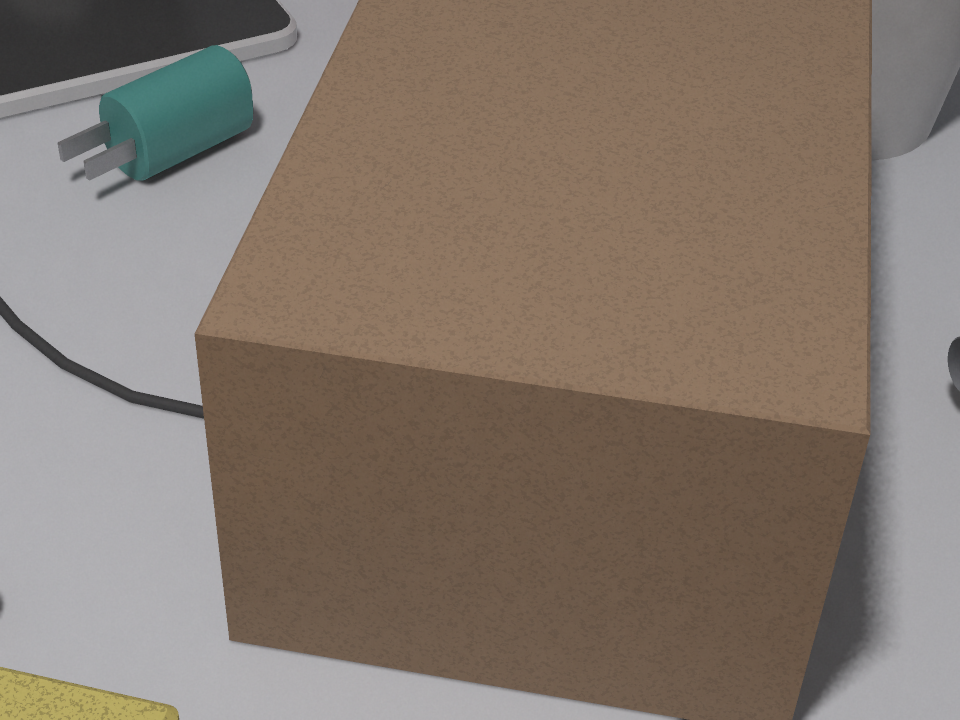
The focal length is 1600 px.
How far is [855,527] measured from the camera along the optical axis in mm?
385

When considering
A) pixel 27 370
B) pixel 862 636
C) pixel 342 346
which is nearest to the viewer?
pixel 342 346

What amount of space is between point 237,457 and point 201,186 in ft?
0.608

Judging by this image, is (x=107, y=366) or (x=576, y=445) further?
(x=107, y=366)

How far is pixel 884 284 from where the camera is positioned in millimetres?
455

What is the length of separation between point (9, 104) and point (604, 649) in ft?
0.916

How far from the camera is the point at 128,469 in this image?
0.391 m

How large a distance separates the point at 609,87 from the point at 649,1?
4.1 cm

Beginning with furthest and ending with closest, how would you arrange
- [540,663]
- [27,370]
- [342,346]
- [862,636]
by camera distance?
[27,370] > [862,636] > [540,663] > [342,346]

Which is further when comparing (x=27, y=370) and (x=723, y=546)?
(x=27, y=370)

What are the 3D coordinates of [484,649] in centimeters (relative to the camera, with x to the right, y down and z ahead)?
(0.1, 6.1, 33.8)

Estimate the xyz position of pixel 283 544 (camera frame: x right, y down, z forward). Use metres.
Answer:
(-0.040, 0.038, 0.327)

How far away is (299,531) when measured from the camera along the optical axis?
0.324 m

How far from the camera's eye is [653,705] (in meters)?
0.340

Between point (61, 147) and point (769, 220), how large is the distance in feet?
0.760

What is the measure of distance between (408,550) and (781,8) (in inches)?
6.52

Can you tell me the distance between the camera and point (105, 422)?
15.88 inches

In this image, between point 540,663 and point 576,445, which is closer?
point 576,445

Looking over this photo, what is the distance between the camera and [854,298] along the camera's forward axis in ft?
1.002

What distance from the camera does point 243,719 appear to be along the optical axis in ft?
1.109

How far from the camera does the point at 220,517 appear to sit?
1.068 ft

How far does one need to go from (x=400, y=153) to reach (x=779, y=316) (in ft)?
0.291

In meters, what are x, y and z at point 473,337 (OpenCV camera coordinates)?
(-0.001, -0.004, 0.293)
